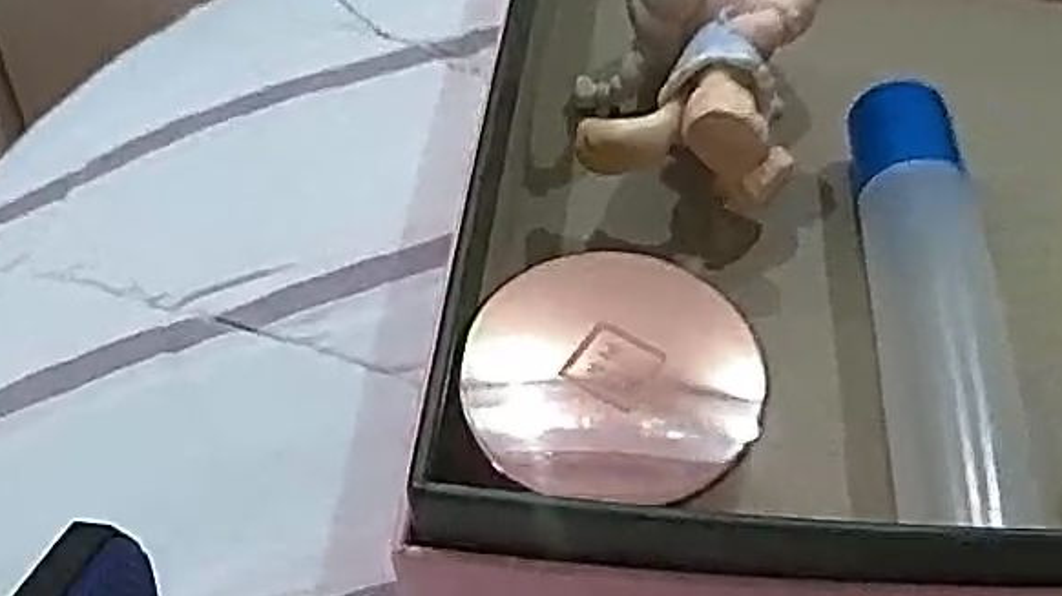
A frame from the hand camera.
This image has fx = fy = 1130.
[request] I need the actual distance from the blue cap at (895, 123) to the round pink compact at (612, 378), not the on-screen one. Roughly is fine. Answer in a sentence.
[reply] A straight line from the blue cap at (895, 123) to the round pink compact at (612, 378) would be 0.11 m long.
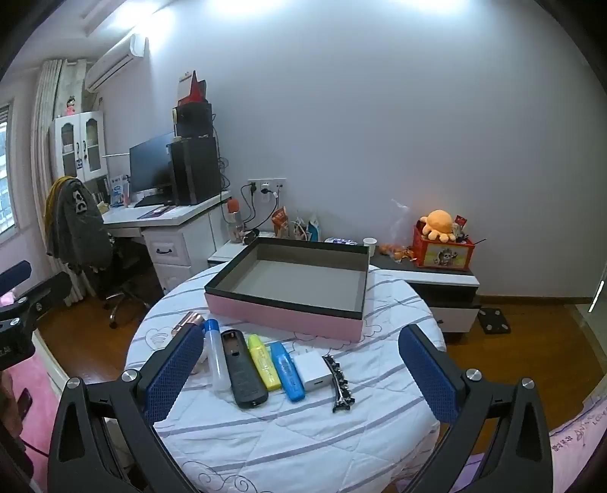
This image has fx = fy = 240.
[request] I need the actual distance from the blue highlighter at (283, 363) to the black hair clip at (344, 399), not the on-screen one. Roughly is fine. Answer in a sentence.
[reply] A straight line from the blue highlighter at (283, 363) to the black hair clip at (344, 399) would be 0.10 m long.
